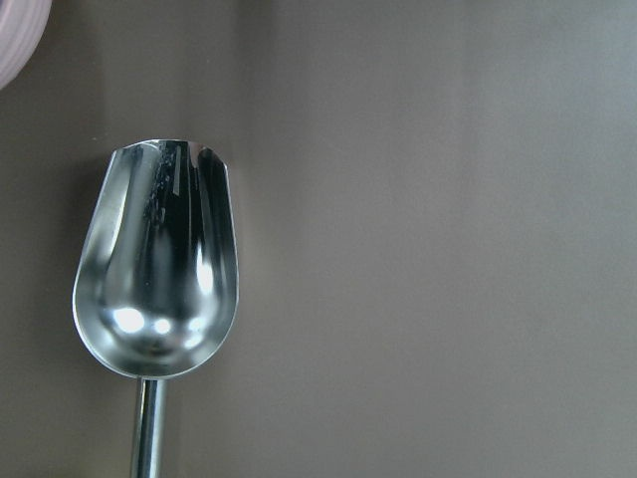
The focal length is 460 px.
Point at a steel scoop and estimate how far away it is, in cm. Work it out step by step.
Position in the image: (155, 289)
Edges: (74, 289), (230, 325)
Size in the image = sqrt((230 - 74)^2 + (325 - 289)^2) = 160 px
Physical size ≈ 9.6 cm
Depth = focal length * physical size / size in the image = 460 * 9.6 / 160 = 27.6 cm
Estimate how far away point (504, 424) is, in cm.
36.3
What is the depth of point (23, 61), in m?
0.245
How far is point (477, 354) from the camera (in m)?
0.351
